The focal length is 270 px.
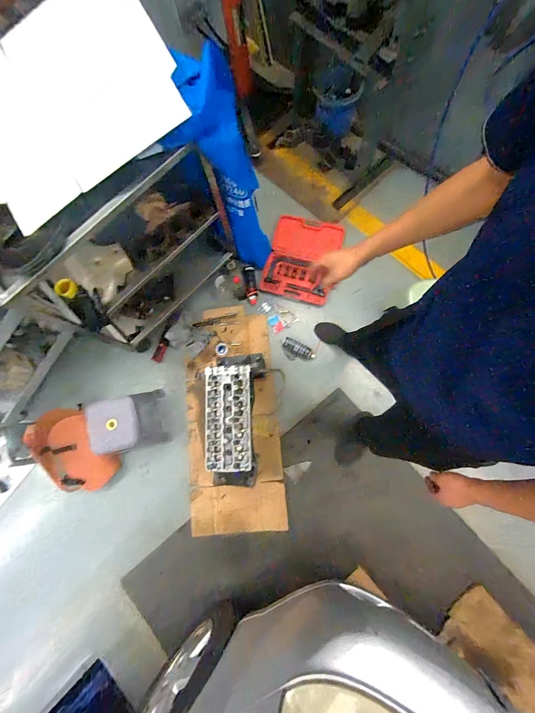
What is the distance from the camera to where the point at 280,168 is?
145.1cm

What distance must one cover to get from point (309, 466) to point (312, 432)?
0.165 metres

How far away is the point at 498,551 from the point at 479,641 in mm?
395

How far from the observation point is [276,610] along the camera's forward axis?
3.105 feet

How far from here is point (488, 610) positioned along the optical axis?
1.236 meters

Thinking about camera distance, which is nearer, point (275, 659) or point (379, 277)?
point (275, 659)

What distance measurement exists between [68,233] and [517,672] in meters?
2.550

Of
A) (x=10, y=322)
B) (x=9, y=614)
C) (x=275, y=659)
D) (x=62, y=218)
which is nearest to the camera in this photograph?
(x=275, y=659)

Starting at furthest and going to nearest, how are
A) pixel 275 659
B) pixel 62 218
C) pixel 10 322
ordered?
pixel 10 322, pixel 62 218, pixel 275 659

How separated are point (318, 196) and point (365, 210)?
1.001 ft

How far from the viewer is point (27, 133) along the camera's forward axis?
102.4cm

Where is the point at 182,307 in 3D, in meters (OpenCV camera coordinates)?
(-0.471, -0.272, 1.507)

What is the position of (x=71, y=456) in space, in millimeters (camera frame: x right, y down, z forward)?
(-988, 506, 1374)

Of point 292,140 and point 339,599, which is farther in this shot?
point 292,140

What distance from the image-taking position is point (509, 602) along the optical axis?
1.259 metres

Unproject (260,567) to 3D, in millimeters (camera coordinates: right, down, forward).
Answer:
(-35, 1110, 1434)

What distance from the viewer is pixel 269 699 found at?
66.9 cm

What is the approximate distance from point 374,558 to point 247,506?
0.682 m

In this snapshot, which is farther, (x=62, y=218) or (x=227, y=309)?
(x=227, y=309)

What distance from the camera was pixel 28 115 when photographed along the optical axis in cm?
97.5

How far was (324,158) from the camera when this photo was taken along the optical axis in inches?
59.39

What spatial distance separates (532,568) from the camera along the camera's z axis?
130.4 cm

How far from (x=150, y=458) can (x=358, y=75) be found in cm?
197.3
